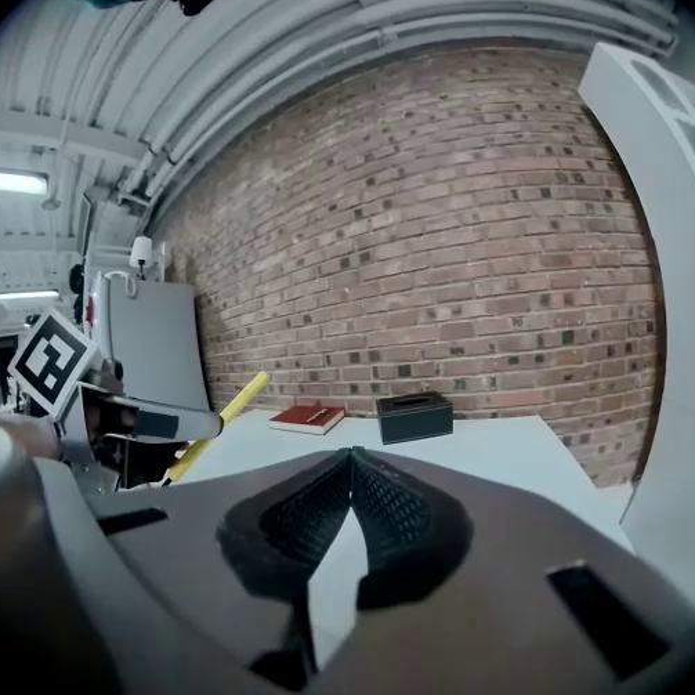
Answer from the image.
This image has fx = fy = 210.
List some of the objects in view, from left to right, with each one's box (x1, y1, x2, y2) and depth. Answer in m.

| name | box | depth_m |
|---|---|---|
| yellow tube | [167, 372, 268, 482] | 0.148 |
| red book | [268, 405, 344, 435] | 0.703 |
| black box | [376, 391, 453, 445] | 0.523 |

